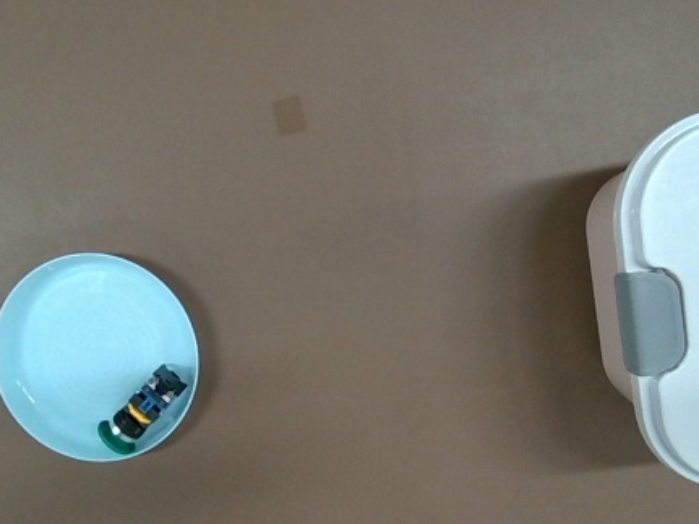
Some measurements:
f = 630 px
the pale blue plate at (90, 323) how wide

It's about 18.5cm across.

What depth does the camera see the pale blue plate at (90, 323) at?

About 55.7cm.

